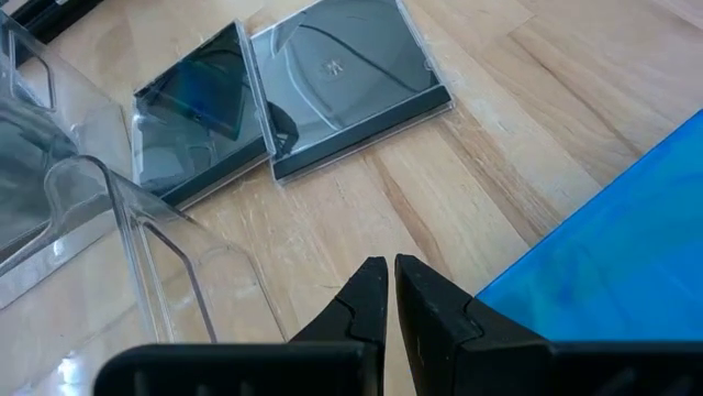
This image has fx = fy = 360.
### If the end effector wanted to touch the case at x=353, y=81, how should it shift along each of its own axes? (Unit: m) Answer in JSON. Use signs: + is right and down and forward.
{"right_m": -0.012, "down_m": -0.050, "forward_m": 0.170}

